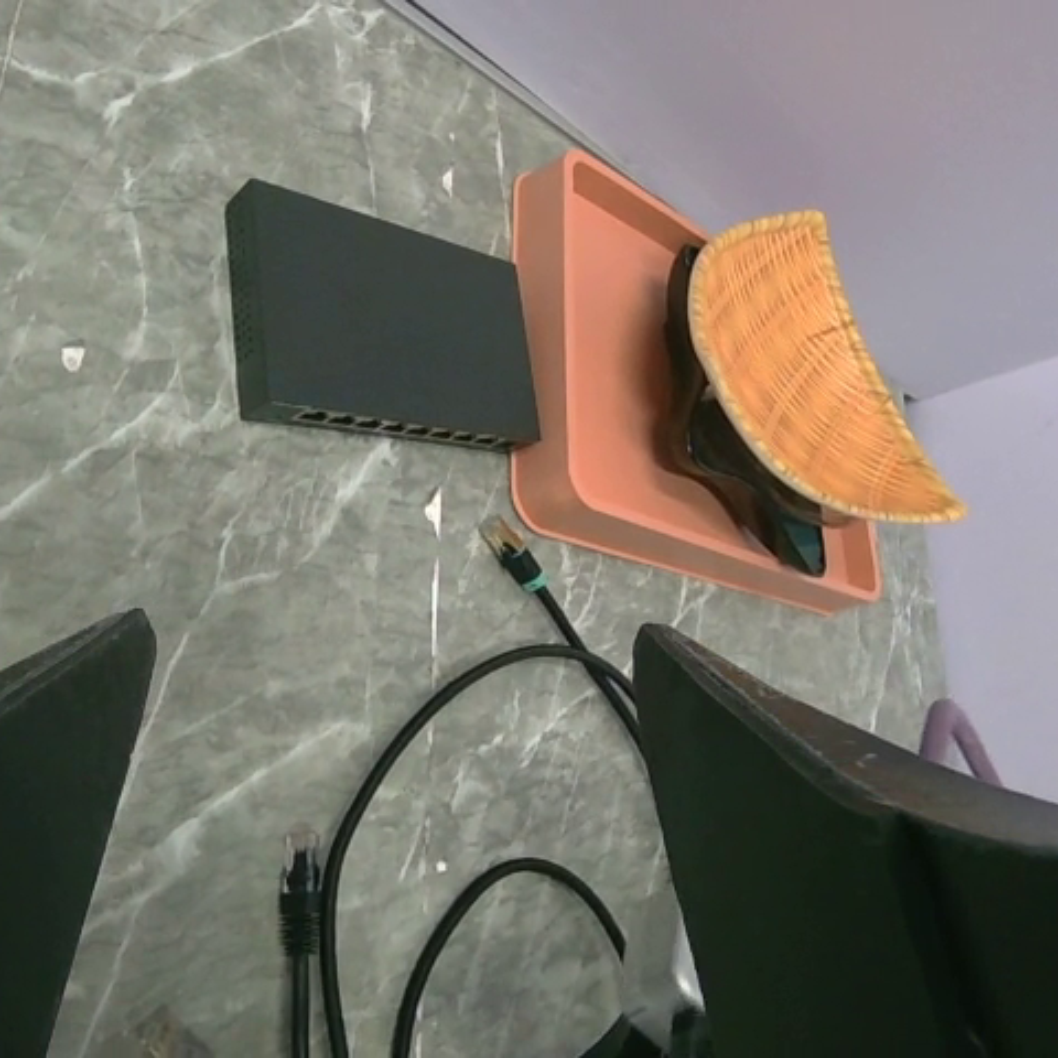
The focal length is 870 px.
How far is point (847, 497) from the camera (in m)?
0.513
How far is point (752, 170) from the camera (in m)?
0.613
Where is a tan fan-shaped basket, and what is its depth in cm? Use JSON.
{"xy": [790, 369], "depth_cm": 56.9}
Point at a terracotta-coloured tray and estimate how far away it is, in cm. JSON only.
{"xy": [594, 241], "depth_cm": 53.2}
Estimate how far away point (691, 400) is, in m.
0.490
